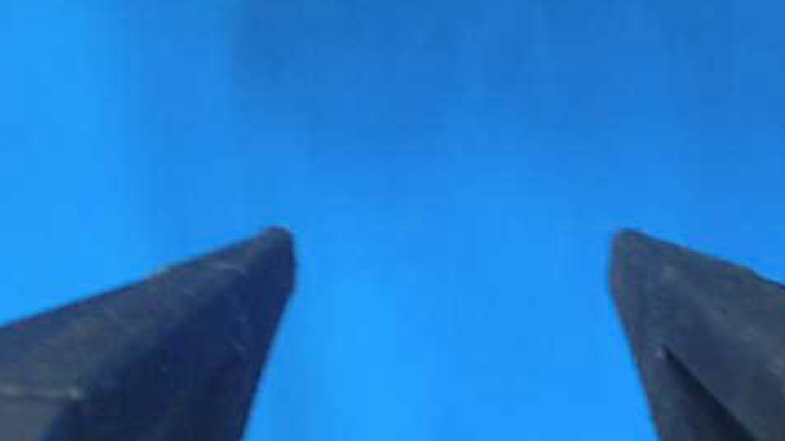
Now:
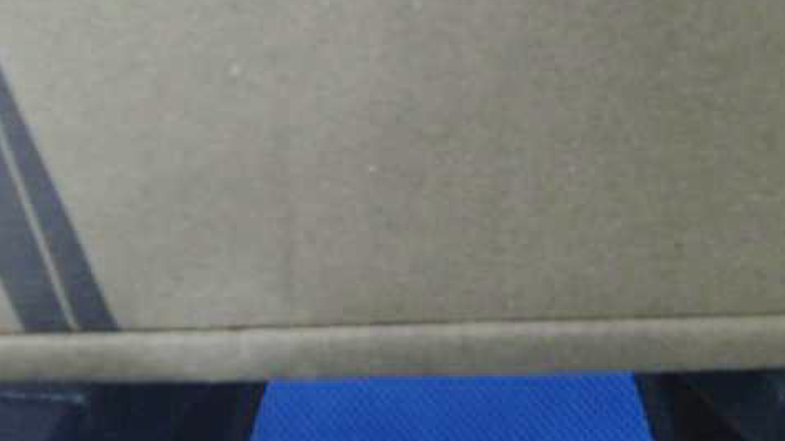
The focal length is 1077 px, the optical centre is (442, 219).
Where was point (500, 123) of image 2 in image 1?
out of view
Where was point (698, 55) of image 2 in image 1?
out of view
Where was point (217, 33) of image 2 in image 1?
out of view
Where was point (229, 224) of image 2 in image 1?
out of view
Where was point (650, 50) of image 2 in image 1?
out of view
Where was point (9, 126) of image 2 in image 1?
out of view
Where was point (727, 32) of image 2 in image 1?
out of view
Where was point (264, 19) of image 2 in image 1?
out of view
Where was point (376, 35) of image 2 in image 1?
out of view
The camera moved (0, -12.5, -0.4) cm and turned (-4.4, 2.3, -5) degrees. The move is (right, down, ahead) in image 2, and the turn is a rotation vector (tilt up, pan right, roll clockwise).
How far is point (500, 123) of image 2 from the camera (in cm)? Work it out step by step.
Match in image 1: out of view, so can't triangulate
Estimated depth ~ 8.2 cm
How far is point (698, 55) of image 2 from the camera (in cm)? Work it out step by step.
Match in image 1: out of view, so can't triangulate
Estimated depth ~ 7.9 cm
